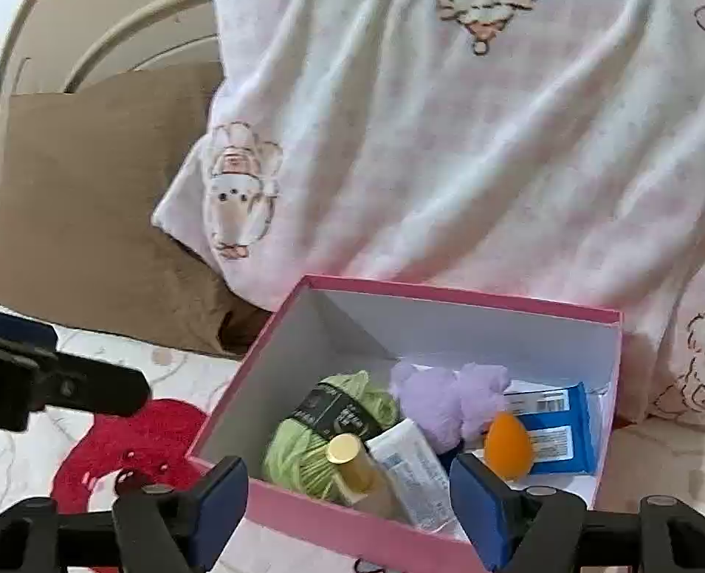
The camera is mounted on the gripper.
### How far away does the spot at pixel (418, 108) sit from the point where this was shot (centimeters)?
Somewhere near 42.6 cm.

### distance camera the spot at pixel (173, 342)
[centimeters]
The depth is 61.9 cm.

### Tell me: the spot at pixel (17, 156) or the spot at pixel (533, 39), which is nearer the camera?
Looks like the spot at pixel (533, 39).

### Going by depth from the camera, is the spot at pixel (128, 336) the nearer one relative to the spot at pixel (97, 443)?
no

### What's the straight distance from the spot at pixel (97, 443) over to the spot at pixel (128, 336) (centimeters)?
16.0 cm or so.

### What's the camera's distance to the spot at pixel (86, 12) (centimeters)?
Around 70.2 cm.

